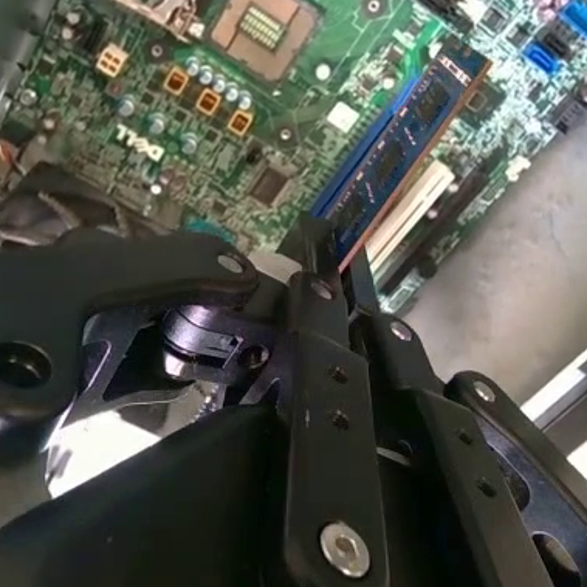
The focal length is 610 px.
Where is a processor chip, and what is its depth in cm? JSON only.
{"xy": [262, 27], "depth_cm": 29.2}
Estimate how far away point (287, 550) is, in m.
0.060
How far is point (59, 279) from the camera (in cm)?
8.6
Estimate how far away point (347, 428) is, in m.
0.082
